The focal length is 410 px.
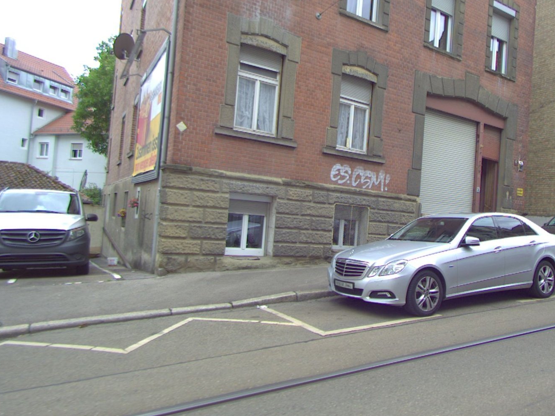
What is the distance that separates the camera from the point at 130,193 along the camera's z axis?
1242cm

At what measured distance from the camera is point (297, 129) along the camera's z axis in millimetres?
9437

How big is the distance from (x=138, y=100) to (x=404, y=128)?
7.51 meters

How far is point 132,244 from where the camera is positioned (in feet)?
36.6

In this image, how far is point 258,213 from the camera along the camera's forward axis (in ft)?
32.1

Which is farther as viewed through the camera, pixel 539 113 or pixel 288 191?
pixel 539 113

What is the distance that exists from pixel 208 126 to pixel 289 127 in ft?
6.07

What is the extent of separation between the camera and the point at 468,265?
6.13 meters

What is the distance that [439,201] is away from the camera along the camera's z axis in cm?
1183

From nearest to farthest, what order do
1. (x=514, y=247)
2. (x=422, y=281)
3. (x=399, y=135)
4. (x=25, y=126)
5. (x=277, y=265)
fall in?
(x=422, y=281) < (x=514, y=247) < (x=277, y=265) < (x=399, y=135) < (x=25, y=126)

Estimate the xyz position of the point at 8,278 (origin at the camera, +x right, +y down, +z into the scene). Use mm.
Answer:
(-4619, 1170, 7575)

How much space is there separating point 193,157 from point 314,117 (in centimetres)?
299

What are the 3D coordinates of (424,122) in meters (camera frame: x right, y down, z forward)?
(4.20, -2.35, 11.52)

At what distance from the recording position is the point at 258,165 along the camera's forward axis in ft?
29.7

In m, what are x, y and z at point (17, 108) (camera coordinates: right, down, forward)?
(-21.51, -8.02, 36.43)

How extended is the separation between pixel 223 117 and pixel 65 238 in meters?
3.80

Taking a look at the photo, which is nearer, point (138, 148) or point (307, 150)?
point (307, 150)

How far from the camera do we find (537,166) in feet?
53.6

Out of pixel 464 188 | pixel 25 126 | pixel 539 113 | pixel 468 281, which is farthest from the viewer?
pixel 25 126

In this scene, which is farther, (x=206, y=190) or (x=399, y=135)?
(x=399, y=135)

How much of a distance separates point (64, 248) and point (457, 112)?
10654mm

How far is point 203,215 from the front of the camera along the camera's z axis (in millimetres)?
8500

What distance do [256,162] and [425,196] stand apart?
211 inches
